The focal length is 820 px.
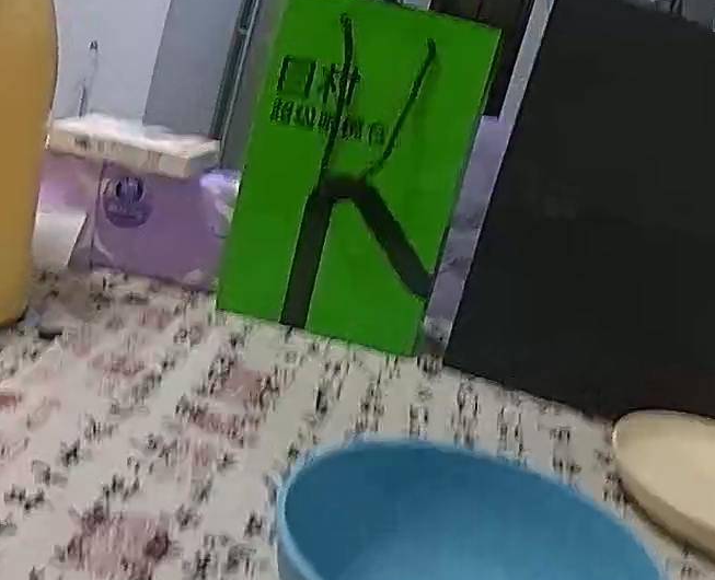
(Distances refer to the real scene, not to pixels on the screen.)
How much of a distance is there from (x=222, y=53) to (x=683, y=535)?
352.6 centimetres

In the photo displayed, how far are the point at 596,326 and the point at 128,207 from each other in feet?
1.387

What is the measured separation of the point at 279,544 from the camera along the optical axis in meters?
0.273

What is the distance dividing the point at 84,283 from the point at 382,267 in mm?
262

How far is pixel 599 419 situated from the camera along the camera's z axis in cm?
65.5

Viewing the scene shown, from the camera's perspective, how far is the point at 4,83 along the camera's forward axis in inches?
20.07

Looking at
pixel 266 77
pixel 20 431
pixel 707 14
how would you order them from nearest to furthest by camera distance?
pixel 20 431 → pixel 266 77 → pixel 707 14

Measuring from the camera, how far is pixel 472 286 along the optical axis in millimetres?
672

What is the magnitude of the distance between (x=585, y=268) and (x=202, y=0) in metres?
2.905

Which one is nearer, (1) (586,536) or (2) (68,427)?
(1) (586,536)

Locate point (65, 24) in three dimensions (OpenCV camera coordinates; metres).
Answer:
(-1.142, -1.031, 2.894)

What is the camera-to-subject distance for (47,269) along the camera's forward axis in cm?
68.6

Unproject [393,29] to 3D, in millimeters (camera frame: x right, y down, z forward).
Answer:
(23, -211, 639)

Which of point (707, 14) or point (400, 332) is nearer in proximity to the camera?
point (400, 332)

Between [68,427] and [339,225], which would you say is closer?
[68,427]

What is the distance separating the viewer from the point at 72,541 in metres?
0.358

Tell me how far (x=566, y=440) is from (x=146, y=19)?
2716 mm

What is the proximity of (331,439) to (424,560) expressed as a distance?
16.4cm

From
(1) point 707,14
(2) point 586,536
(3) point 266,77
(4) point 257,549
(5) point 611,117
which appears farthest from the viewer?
(1) point 707,14

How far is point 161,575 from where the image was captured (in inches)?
13.79

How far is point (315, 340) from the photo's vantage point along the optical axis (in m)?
0.687

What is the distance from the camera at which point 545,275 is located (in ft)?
2.131

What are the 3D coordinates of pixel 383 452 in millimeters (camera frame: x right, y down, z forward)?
(11, 73, 366)
